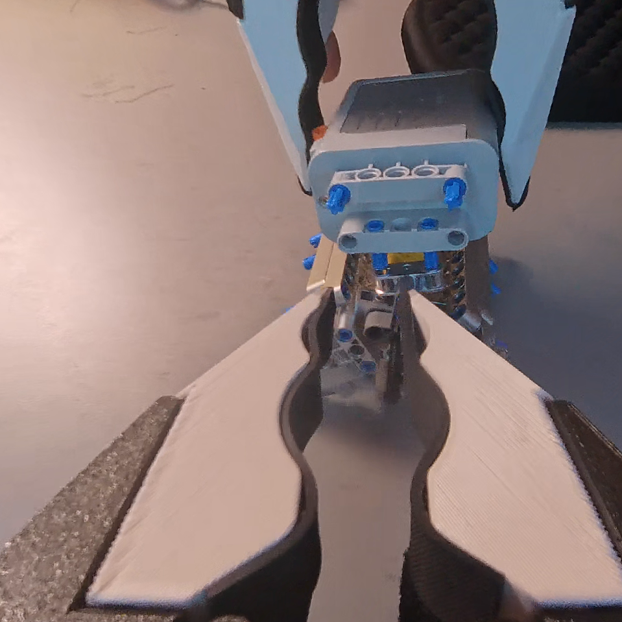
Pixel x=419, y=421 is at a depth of 11 cm.
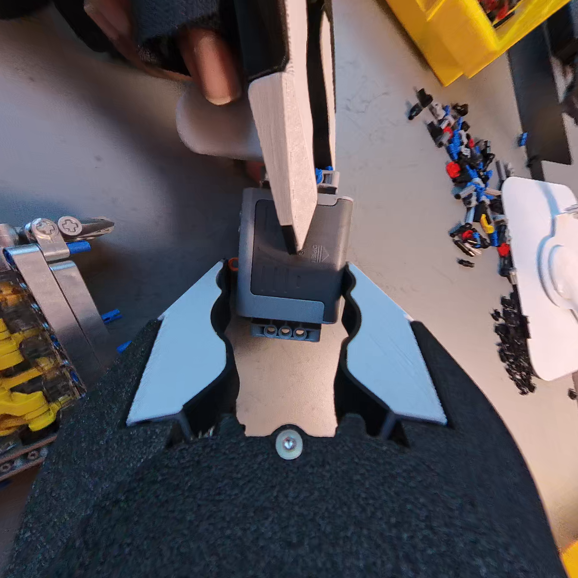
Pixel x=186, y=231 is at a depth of 15 cm.
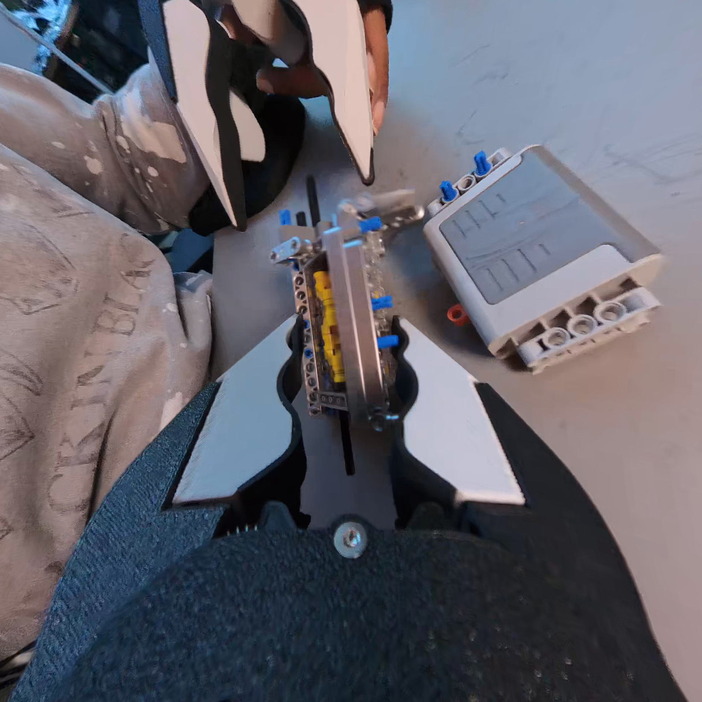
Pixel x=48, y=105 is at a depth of 27 cm.
